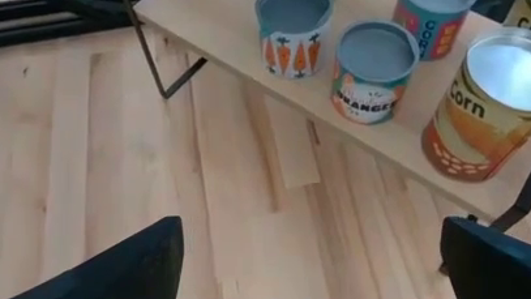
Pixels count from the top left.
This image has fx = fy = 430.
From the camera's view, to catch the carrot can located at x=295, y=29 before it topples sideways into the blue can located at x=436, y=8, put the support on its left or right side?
Right
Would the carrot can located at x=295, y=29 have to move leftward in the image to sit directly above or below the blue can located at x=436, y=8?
No
